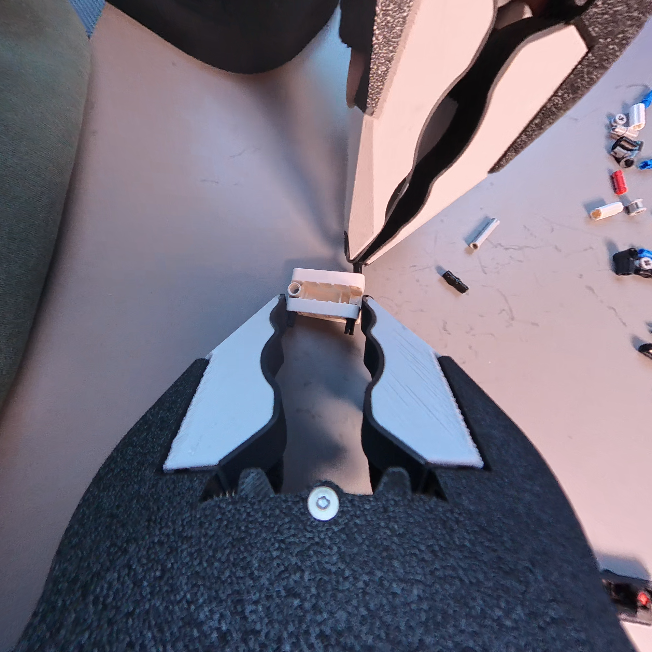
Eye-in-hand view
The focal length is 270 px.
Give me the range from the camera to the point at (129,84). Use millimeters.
About 168 mm.
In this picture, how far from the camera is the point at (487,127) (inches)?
About 4.0 in.
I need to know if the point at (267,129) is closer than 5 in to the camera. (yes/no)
No.
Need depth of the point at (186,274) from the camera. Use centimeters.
About 15.3 cm.
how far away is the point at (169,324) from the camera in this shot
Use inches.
About 5.8 in.
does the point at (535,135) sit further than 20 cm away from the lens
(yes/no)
No.
